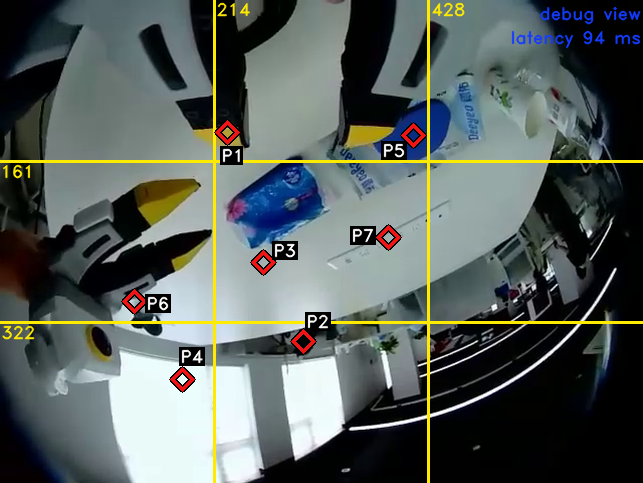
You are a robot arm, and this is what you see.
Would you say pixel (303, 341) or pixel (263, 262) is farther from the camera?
pixel (303, 341)
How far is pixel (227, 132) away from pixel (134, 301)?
approximately 78.9 cm
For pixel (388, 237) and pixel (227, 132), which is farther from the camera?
pixel (388, 237)
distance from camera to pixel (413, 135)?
approximately 20.8 cm
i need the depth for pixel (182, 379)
approximately 154.9 cm
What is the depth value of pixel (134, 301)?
approximately 55.8 cm
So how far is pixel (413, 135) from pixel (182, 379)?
approximately 248.8 cm
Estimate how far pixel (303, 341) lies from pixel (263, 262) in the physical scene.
approximately 221.0 cm
